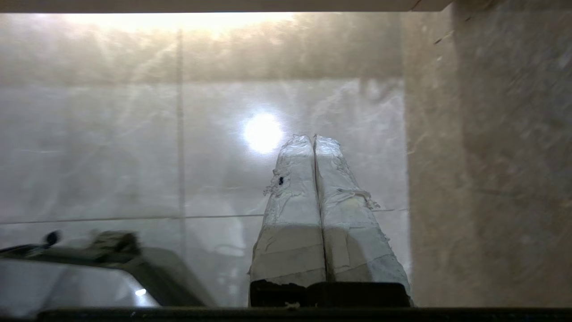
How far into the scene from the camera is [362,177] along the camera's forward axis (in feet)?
2.329

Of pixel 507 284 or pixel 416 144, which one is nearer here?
pixel 507 284

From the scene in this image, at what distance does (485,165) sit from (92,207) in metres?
0.819

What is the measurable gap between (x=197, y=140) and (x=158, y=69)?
0.195 m

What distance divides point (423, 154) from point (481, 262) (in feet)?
0.816

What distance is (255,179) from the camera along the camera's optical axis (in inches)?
27.58

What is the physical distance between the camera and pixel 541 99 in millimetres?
345

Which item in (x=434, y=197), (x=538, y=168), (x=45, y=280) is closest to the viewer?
(x=538, y=168)

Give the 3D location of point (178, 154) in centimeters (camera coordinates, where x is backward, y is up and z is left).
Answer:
(-69.4, 1.7, 26.3)

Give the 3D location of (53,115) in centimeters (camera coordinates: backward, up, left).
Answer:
(-68.3, 11.0, 56.1)

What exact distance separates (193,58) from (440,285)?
0.746m

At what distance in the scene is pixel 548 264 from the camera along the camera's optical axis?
13.53 inches

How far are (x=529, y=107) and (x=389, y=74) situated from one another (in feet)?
1.290

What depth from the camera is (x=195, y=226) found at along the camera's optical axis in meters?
0.693

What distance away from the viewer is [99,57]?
27.13 inches

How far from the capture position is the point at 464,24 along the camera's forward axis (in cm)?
48.1

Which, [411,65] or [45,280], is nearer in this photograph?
[45,280]

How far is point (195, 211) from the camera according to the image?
694 millimetres

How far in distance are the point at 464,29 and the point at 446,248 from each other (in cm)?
39.9

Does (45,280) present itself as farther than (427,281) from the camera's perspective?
No

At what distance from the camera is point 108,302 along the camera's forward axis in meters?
0.452

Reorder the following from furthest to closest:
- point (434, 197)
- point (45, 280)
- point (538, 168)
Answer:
point (434, 197)
point (45, 280)
point (538, 168)

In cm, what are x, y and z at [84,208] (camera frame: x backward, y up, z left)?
(-68.4, -11.3, 48.7)
